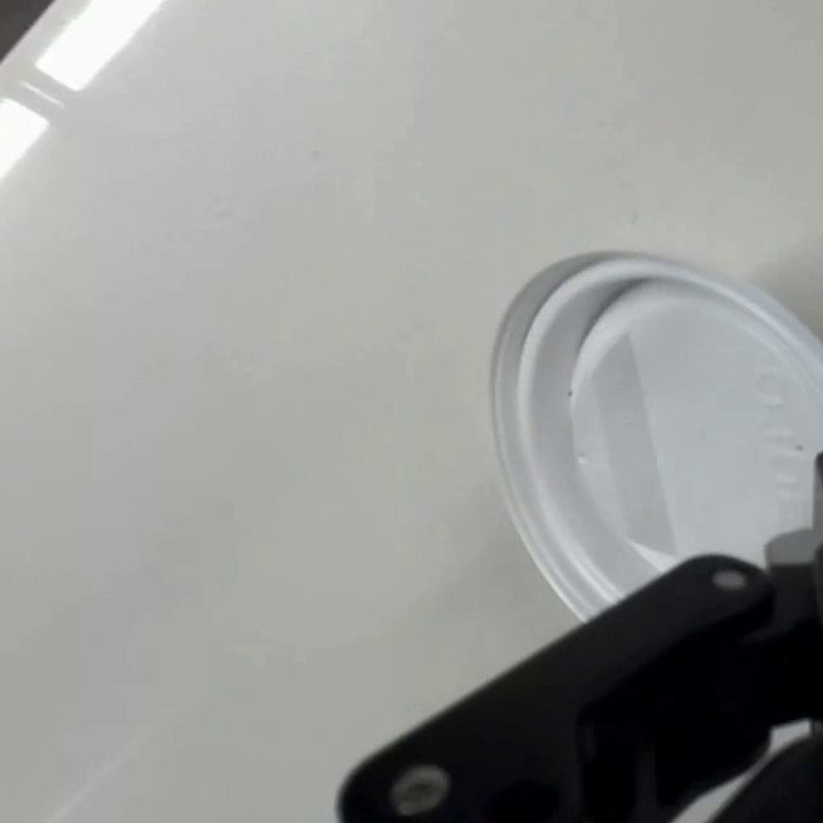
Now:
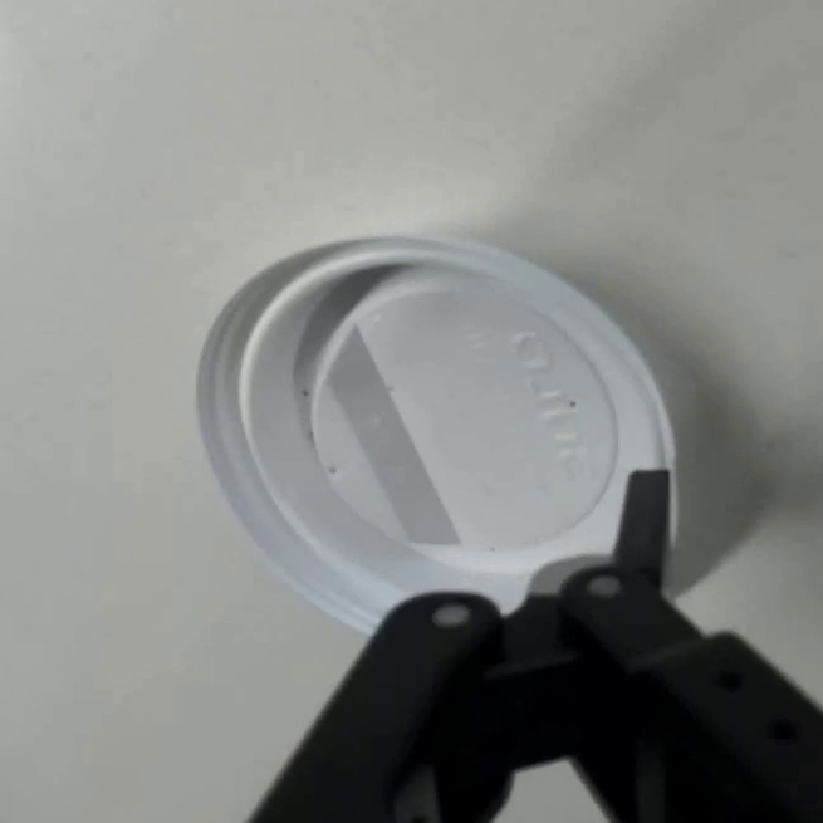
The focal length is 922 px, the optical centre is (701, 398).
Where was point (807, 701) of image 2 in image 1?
on the gripper
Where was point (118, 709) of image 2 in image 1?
out of view
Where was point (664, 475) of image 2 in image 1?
on the gripper
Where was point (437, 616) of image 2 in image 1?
on the gripper
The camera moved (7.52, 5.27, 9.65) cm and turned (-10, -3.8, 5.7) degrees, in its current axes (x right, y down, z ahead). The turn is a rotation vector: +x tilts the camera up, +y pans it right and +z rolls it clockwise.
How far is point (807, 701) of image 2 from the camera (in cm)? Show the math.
Match in image 1: it moves with the camera, so can't triangulate
Depth ~ 9.2 cm
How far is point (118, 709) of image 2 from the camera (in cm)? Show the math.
Match in image 1: out of view, so can't triangulate
Depth ~ 25.0 cm
